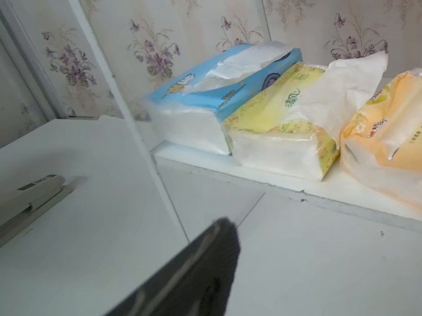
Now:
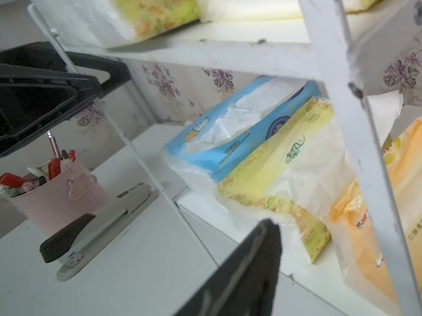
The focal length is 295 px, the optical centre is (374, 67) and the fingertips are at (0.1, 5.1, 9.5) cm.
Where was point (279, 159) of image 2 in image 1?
[279, 104]
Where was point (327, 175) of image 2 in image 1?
[335, 107]
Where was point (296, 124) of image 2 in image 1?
[288, 80]
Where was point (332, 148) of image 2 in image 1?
[332, 92]
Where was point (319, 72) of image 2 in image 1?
out of view
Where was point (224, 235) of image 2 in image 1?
[221, 175]
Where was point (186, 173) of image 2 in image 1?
[183, 114]
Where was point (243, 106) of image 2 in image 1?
[233, 62]
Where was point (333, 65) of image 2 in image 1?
out of view
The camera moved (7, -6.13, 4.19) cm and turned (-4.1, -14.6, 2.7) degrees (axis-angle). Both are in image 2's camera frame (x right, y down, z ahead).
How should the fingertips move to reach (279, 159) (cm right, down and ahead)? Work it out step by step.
Match in image 1: (279, 104)
Lens distortion: small
Without the rotation = (279, 104) rotated by (4.1, 14.6, -2.7) degrees = (359, 84)
Disparity in x = 359 - 279 = 80 px
Pixels from centre = 359 - 374 = -15 px
Depth = (focal length · move right - pixels from centre · move ahead) / disparity = (295 · 7 - (-15) · 4.19) / 80 = (2065 - (-62.85)) / 80 = 2127.85 / 80 = 26.6 cm
Right of the camera ≈ -8.5 cm
Down from the camera ≈ 7.8 cm
From the fingertips = (right, down, depth) - fingertips = (-8.5, 7.8, 26.6) - (0.1, 5.1, 9.5) = (-8.6, 2.7, 17.1) cm
If I closed now, would that point be between the fingertips? no
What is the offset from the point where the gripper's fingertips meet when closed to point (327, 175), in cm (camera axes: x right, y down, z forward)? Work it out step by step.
Match in image 1: (335, 107)
Lens distortion: small
Without the rotation = (335, 107) rotated by (4.1, 14.6, -2.7) degrees = (412, 86)
Disparity in y = 86 - 175 = -89 px
Pixels from centre = 86 - 67 = 19 px
Depth = (focal length · move down - pixels from centre · move ahead) / disparity = (295 · (-6.13) - 19 · 4.19) / (-89) = (-1808.35 - 79.61) / (-89) = -1887.96 / (-89) = 21.2 cm
Right of the camera ≈ -3.3 cm
Down from the camera ≈ 7.3 cm
From the fingertips = (right, down, depth) - fingertips = (-3.3, 7.3, 21.2) - (0.1, 5.1, 9.5) = (-3.4, 2.2, 11.7) cm
If I closed now, would that point be between the fingertips? no
